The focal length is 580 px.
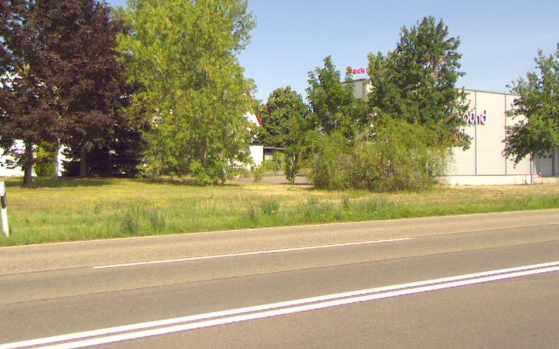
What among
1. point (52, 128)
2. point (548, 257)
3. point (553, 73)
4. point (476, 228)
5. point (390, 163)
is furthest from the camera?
point (553, 73)

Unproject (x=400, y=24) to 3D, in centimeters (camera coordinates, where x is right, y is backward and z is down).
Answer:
(633, -3091, -767)

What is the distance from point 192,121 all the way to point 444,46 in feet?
47.1

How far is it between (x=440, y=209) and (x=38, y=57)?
49.6ft

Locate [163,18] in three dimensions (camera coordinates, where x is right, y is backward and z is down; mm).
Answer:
(-5750, -27657, -7419)

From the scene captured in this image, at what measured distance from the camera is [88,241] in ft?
31.8

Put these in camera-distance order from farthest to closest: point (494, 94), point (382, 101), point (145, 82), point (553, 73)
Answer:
point (494, 94)
point (553, 73)
point (382, 101)
point (145, 82)

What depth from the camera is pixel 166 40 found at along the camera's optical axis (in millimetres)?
28871

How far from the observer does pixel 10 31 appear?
20.2m

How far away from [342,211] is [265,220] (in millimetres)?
2437

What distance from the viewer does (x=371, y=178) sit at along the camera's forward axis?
23779 mm

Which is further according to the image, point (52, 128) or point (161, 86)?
point (161, 86)

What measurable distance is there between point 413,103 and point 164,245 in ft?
73.2

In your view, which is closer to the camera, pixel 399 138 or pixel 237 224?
pixel 237 224

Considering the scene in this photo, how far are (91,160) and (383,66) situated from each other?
1889 cm

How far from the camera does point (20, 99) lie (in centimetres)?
2102

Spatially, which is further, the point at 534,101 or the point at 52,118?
the point at 534,101

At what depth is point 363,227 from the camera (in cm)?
1200

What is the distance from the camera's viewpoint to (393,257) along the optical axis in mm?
8214

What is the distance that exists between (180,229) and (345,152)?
598 inches

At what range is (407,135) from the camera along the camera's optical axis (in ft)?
83.8

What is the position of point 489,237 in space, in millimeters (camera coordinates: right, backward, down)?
(3696, -10764, 1052)

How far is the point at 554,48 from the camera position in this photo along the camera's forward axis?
38.5 m
